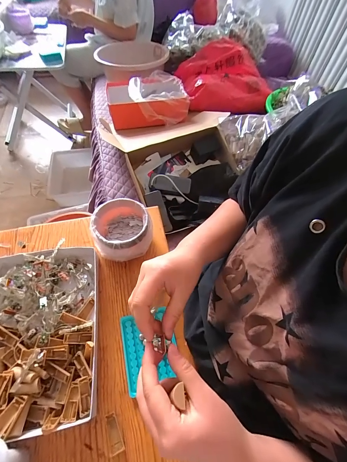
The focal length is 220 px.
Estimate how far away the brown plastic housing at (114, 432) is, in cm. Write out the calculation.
Endpoints: (112, 413), (118, 454)
Actual size: about 6.6 cm
Apparent size = sqrt((118 - 112)^2 + (454 - 413)^2) = 41 px
Depth = focal length * actual size / apparent size = 220 * 6.6 / 41 = 35.4 cm
